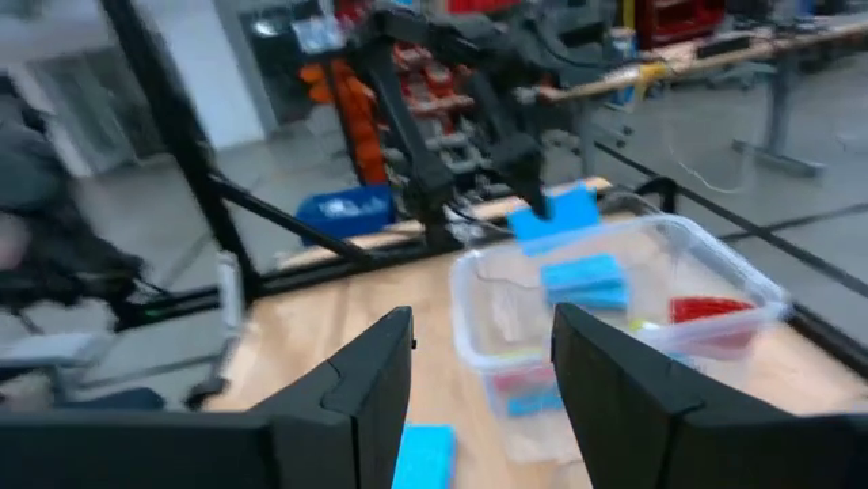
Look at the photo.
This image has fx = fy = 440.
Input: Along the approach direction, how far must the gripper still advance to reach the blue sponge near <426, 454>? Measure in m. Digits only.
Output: 0.233
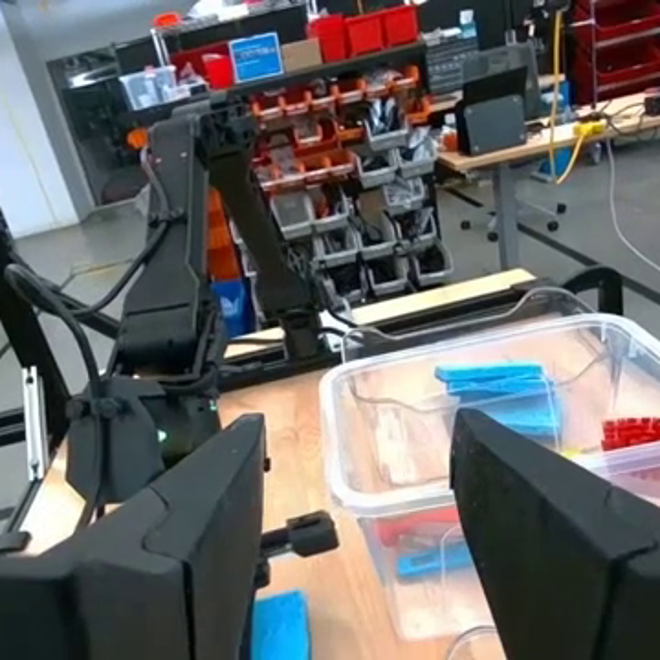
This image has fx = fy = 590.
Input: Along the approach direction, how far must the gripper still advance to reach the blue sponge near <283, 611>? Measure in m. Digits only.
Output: 0.248
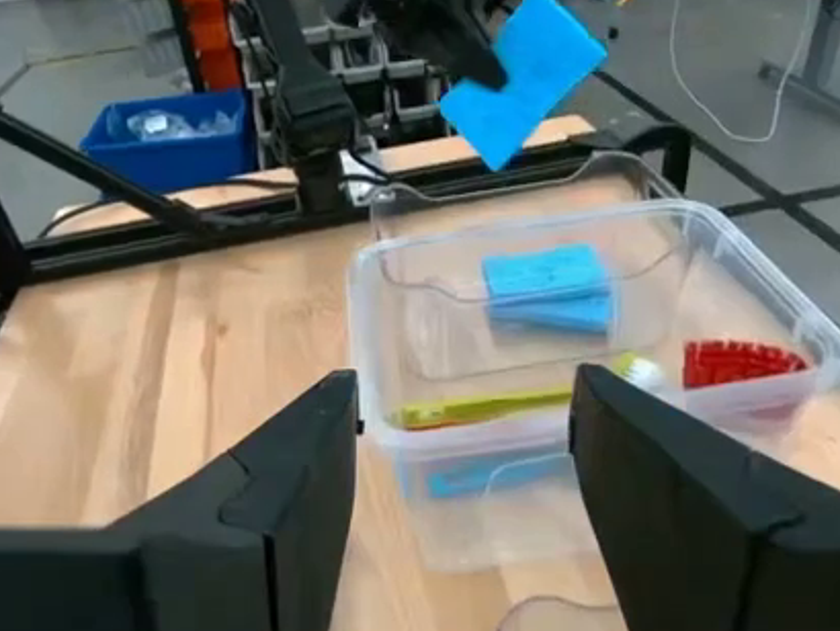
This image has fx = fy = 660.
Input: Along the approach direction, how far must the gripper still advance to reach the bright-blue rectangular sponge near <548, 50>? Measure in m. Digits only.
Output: 0.349
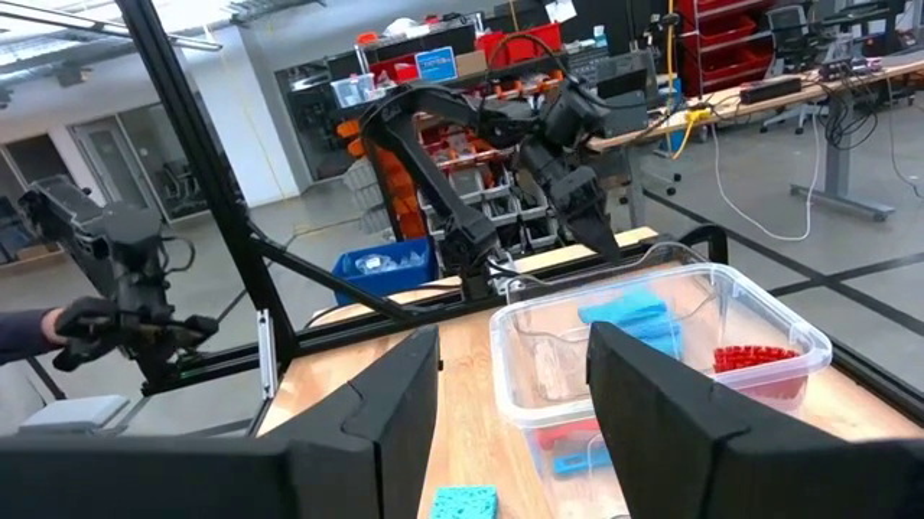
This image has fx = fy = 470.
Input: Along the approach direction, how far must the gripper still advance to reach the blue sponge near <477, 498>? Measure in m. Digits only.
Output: 0.243
